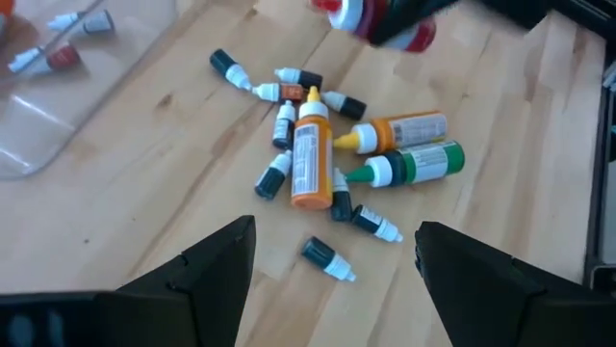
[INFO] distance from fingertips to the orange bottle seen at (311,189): 5.4in
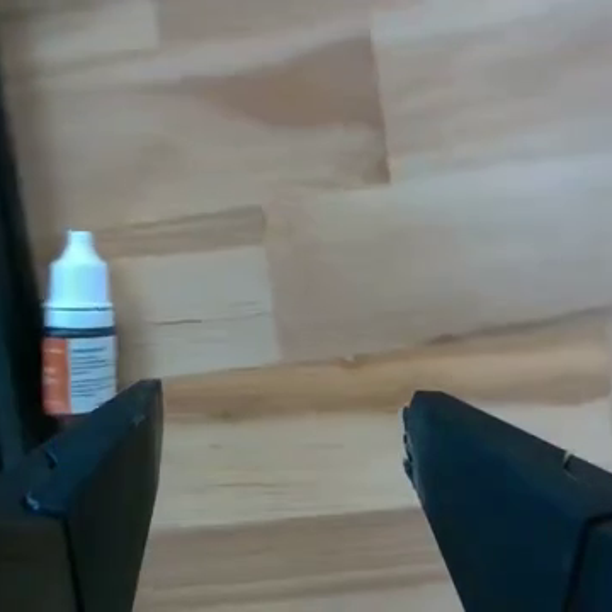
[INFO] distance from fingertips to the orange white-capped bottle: 3.1in
